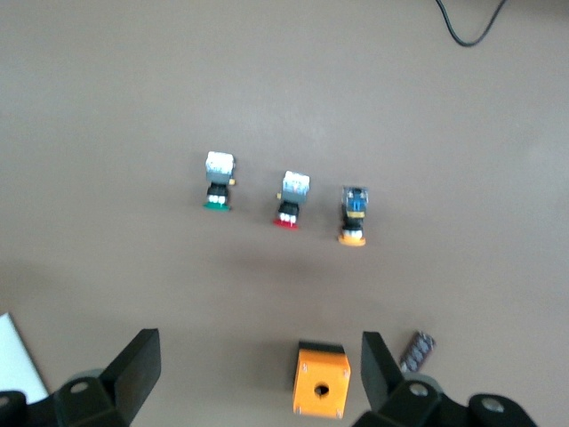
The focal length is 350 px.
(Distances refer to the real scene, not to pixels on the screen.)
So how far is point (x=39, y=291) from point (x=321, y=353)? Answer: 44.2 centimetres
Could you tell me how far apart point (x=466, y=248) and point (x=343, y=158) really are? Answer: 23.0 centimetres
Need depth of point (x=321, y=353) from the camera. Answer: 51.2 centimetres
Point (x=161, y=185) is how far from point (x=41, y=346)? Answer: 32.7 centimetres
Quick one: depth of point (x=39, y=291)? Answer: 52.4 centimetres
What's the z-distance of point (x=466, y=248) from the camera? Answer: 51.3 centimetres
What's the depth to point (x=247, y=155)? Answer: 49.2 centimetres
